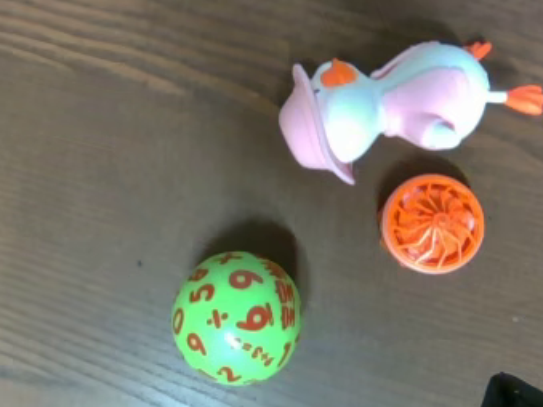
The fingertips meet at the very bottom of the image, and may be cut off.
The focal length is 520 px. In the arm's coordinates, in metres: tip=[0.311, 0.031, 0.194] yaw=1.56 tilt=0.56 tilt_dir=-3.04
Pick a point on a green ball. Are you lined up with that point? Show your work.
Green ball: at (237, 314)
Where the gripper would land: (239, 323)
Offset right in the picture ~ -0.001 m
Offset up in the picture ~ 0.004 m
Picture right, in the arm's axes = (cos(yaw), sin(yaw)) = (cos(1.56), sin(1.56)) = (0.011, 1.000)
Picture up, in the arm's axes = (-sin(yaw), cos(yaw)) = (-1.000, 0.011)
Move = offset right * picture right + offset up * picture up = -0.001 * (0.011, 1.000) + 0.004 * (-1.000, 0.011) = (-0.004, -0.001) m
Goal = tip + move = (0.311, 0.031) + (-0.004, -0.001) = (0.307, 0.030) m
Length of the move = sqrt((-0.004)**2 + (-0.001)**2) = 0.004 m
Lined up (within 0.02 m)? 0.004 < 0.02, so yes
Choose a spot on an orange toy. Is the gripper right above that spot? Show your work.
Orange toy: at (433, 217)
Where the gripper would land: (239, 323)
Offset right in the picture ~ 0.098 m
Offset up in the picture ~ 0.052 m
Picture right, in the arm's axes = (cos(yaw), sin(yaw)) = (cos(1.56), sin(1.56)) = (0.011, 1.000)
Picture up, in the arm's axes = (-sin(yaw), cos(yaw)) = (-1.000, 0.011)
Move = offset right * picture right + offset up * picture up = 0.098 * (0.011, 1.000) + 0.052 * (-1.000, 0.011) = (-0.051, 0.099) m
Goal = tip + move = (0.311, 0.031) + (-0.051, 0.099) = (0.260, 0.130) m
Length of the move = sqrt((-0.051)**2 + 0.099**2) = 0.111 m
Lined up (within 0.02 m)? 0.111 >= 0.02, so no
